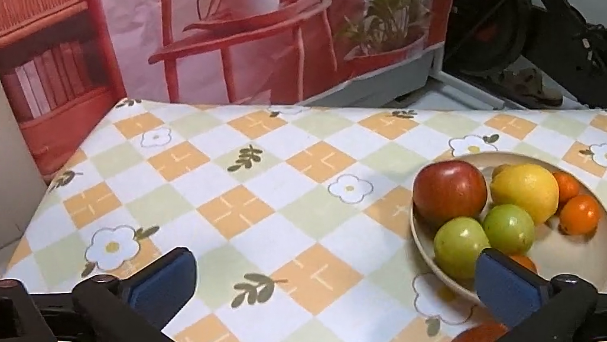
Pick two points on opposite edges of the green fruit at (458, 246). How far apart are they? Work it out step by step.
Actual span ≈ 4.7 cm
Endpoints: (445, 272), (473, 219)
Apparent span = √((473 − 445)² + (272 − 219)²) = 60 px
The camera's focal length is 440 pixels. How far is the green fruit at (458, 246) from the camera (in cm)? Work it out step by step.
Depth = focal length × actual span / apparent span = 440 × 4.7 / 60 = 34.5 cm
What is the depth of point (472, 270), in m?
0.323
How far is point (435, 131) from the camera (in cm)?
52.6
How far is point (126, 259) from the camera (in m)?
0.362
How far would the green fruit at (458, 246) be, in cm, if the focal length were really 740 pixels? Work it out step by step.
Depth = focal length × actual span / apparent span = 740 × 4.7 / 60 = 58.0 cm
